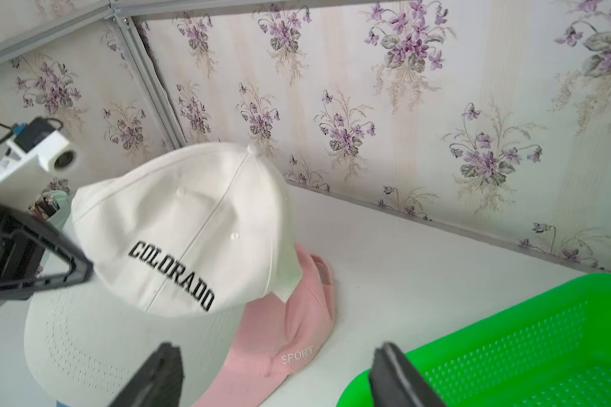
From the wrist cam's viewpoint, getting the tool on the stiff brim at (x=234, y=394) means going down.
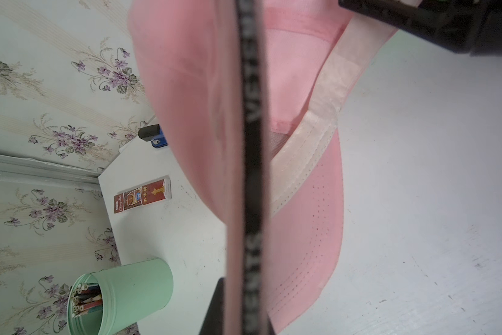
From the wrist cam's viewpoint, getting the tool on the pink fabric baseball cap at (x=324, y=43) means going up.
